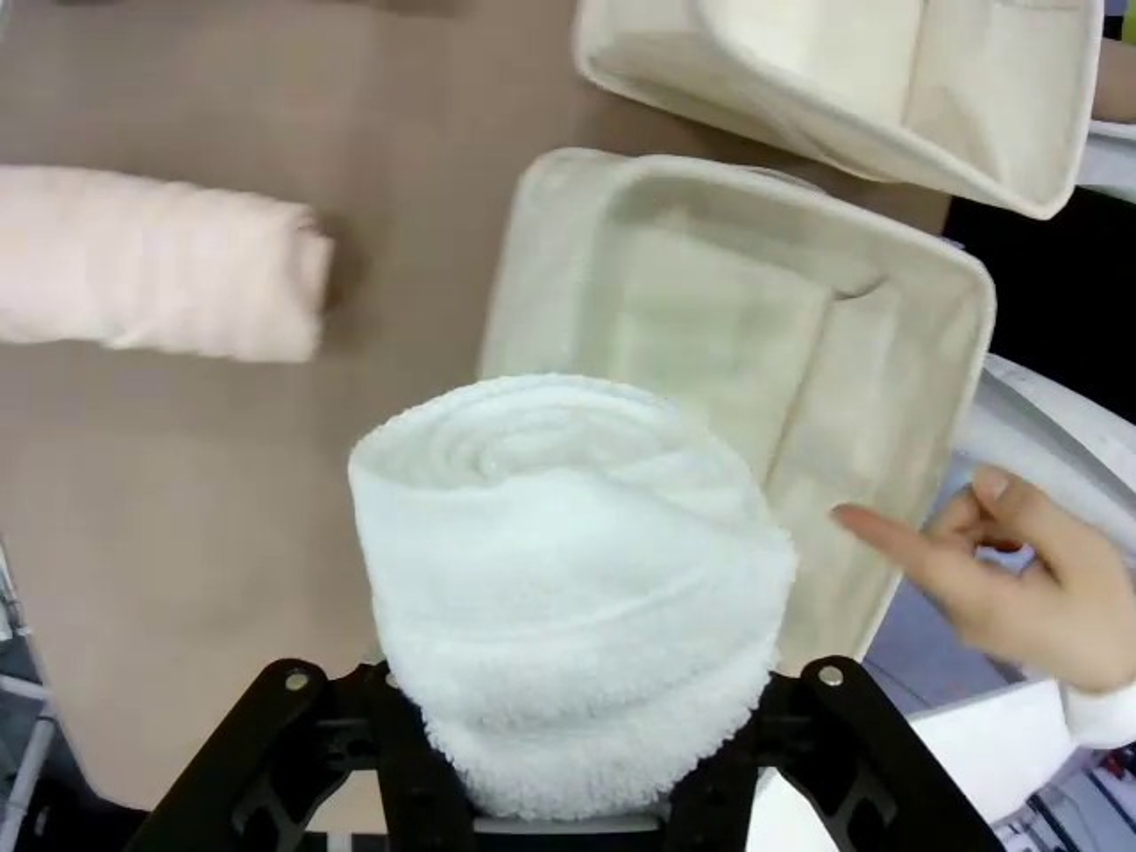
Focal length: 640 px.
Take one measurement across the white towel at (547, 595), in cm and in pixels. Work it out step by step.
Physical size ~ 7.0 cm
Edge pixels: (398, 680), (752, 480)
Size in pixels = sqrt((752 - 398)**2 + (680 - 480)**2) = 407 px
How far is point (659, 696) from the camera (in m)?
0.092
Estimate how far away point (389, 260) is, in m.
0.303
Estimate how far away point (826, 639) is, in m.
0.360
